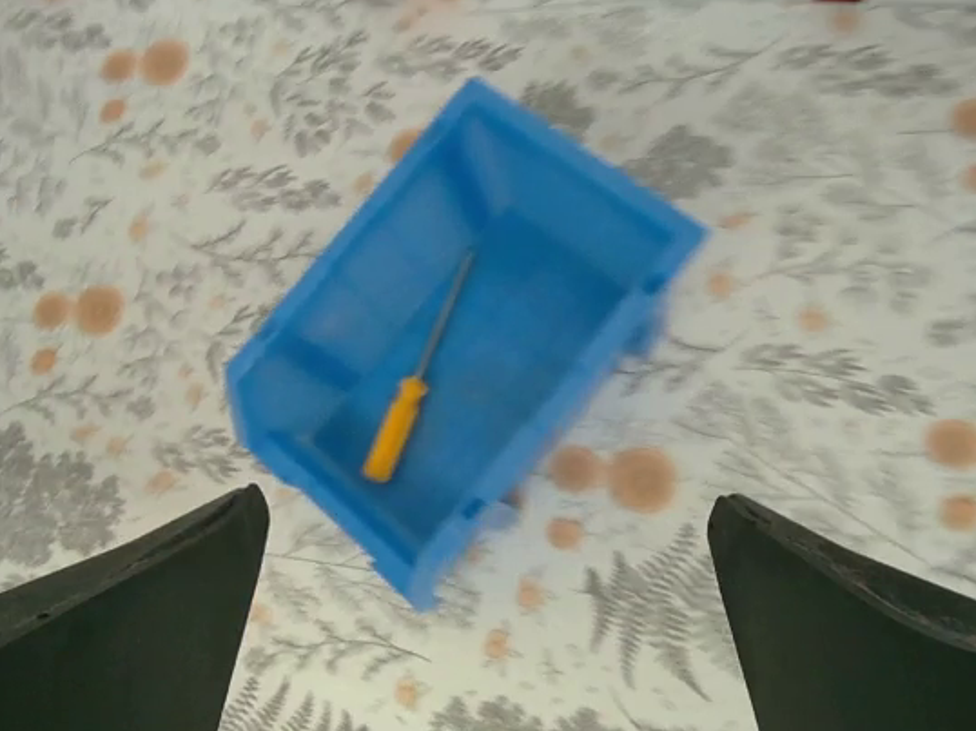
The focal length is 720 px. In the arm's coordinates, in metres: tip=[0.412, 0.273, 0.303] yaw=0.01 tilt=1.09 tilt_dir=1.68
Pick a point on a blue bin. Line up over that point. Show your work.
Blue bin: pixel (536, 329)
Spot straight below the gripper: (585, 548)
Error right in the picture: about -0.029 m
Error up in the picture: about 0.138 m
Picture right, in the arm's axes = (cos(yaw), sin(yaw)) = (cos(0.01), sin(0.01)) = (1.000, 0.010)
Picture up, in the arm's axes = (-sin(yaw), cos(yaw)) = (-0.010, 1.000)
Move = error right * picture right + error up * picture up = -0.029 * (1.000, 0.010) + 0.138 * (-0.010, 1.000) = (-0.030, 0.138) m
Target = tip + move = (0.412, 0.273) + (-0.030, 0.138) = (0.382, 0.411) m
Length of the move = sqrt((-0.030)^2 + 0.138^2) = 0.141 m
Lined up before the move (within 0.02 m)? 0.141 >= 0.02, so no
